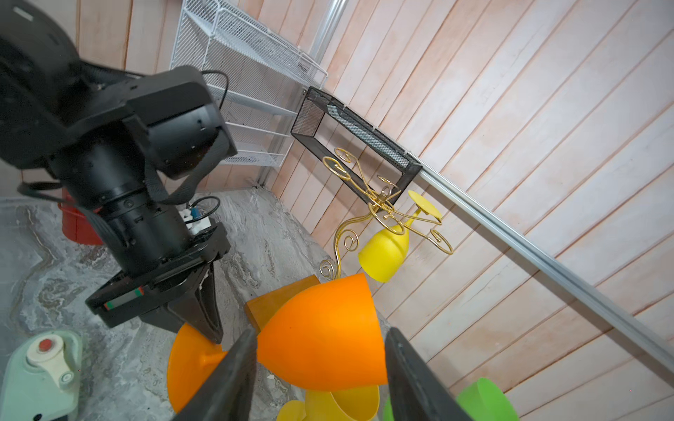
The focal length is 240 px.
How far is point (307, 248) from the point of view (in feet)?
2.473

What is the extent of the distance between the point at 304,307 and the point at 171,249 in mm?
121

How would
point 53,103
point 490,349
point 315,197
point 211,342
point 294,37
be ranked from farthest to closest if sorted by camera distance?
1. point 315,197
2. point 294,37
3. point 490,349
4. point 211,342
5. point 53,103

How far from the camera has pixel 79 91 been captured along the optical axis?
0.503 feet

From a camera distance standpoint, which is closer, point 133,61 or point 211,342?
point 211,342

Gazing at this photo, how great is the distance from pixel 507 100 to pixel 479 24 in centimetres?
17.3

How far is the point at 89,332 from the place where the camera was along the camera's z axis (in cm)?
34.4

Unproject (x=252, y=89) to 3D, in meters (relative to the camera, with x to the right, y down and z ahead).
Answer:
(-0.195, -0.305, 0.654)

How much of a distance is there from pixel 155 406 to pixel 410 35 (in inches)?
33.70

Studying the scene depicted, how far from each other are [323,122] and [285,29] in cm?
25.8

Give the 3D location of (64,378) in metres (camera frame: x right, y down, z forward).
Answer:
(-0.258, 0.160, 0.235)

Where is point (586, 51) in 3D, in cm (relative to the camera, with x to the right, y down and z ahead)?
(51.0, -28.2, 45.6)

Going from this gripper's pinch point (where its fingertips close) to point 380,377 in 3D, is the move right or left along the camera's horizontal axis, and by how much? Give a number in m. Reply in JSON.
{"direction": "right", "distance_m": 0.041}

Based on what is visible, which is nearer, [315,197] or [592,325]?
[592,325]

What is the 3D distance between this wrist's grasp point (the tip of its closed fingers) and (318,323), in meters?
0.088

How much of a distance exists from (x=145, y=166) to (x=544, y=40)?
0.726 metres

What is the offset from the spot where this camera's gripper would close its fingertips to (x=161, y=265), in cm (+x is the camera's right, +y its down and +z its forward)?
(-13.4, -0.7, 9.9)

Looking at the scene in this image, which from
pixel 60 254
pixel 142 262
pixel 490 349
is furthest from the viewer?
pixel 490 349

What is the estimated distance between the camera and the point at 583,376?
1.584 feet

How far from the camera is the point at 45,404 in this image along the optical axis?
23.8 centimetres

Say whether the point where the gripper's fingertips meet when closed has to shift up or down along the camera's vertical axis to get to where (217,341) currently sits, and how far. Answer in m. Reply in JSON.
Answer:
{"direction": "down", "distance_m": 0.074}

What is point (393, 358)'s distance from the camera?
83 millimetres

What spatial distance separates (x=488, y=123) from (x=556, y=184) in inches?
7.17

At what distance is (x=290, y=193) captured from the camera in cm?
89.6

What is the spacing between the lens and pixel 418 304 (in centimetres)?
66.0

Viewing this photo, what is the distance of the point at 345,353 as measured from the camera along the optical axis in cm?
16.9

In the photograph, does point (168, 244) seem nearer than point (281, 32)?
Yes
